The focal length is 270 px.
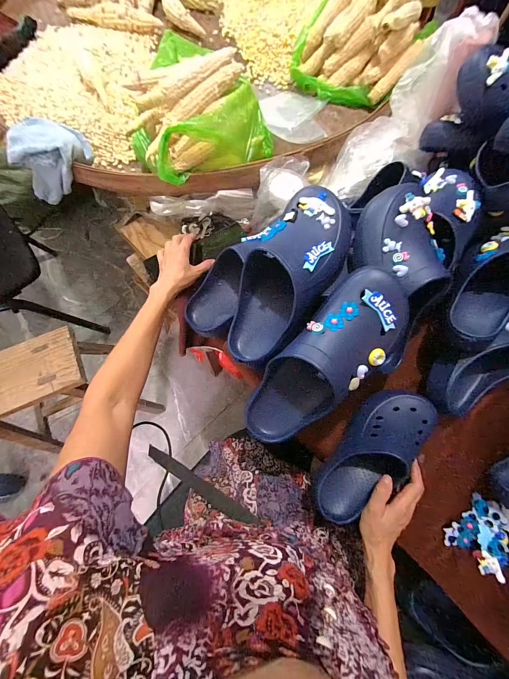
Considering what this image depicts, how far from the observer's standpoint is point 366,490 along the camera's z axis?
0.455m

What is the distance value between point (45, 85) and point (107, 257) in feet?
2.627

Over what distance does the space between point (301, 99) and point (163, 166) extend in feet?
1.619

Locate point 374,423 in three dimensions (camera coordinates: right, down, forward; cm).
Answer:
(20.4, 14.2, 46.6)

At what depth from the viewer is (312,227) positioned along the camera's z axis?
41.8cm

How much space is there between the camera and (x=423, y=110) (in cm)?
57.5

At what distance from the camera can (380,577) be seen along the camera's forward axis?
39.0 cm

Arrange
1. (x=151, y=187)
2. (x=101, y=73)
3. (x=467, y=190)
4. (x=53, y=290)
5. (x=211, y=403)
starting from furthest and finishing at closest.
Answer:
(x=53, y=290) > (x=211, y=403) > (x=101, y=73) > (x=151, y=187) > (x=467, y=190)

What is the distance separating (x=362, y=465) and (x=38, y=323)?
4.991 feet

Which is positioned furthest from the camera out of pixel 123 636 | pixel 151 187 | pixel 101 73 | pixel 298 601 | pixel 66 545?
pixel 101 73

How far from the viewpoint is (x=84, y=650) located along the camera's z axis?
139mm

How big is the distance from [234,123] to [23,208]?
1436 mm

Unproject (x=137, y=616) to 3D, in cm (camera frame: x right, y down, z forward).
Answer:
(-7.0, 16.5, 16.4)

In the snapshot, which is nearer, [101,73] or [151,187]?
[151,187]

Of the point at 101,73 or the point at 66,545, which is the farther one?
the point at 101,73

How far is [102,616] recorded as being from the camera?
0.155 meters

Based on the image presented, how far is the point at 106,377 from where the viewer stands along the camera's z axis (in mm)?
363

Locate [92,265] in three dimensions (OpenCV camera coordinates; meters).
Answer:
(-0.841, -0.381, 1.425)

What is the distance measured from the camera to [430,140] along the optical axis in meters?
0.609

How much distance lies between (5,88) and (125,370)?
0.909 metres

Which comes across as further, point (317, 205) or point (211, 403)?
point (211, 403)

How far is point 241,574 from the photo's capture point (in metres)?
0.224

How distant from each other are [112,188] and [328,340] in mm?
563
